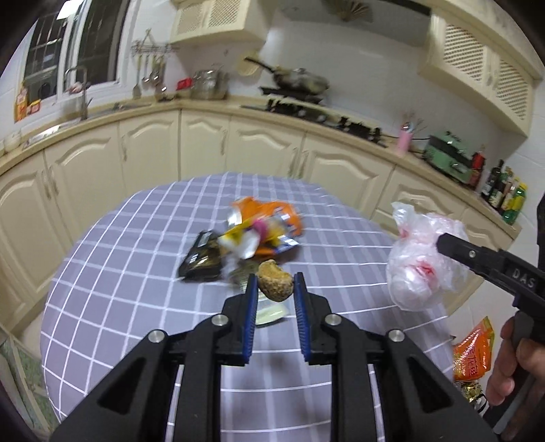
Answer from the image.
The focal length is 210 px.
| the point at (348,235) z-depth | 34.2 cm |
| the point at (321,103) depth estimate | 123.5 cm |
| the point at (241,155) distance from lens | 105.7 cm |
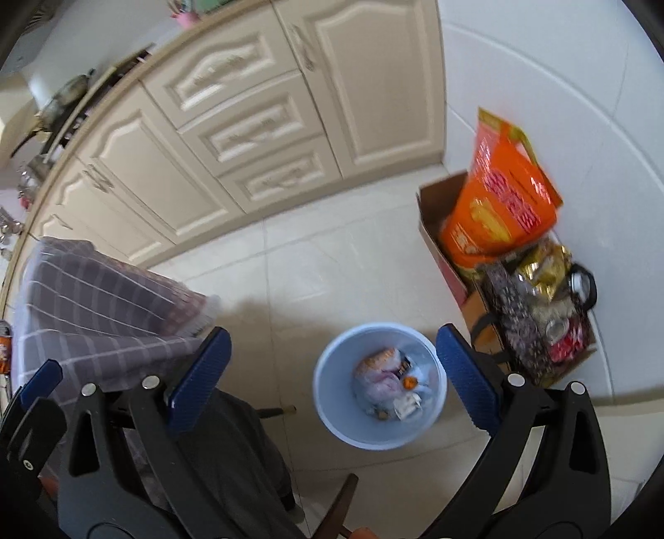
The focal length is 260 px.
| the point at (361,92) z-depth | 64.0 cm |
| the point at (296,275) depth estimate | 89.3 cm |
| the point at (413,454) distance from lens | 52.8 cm |
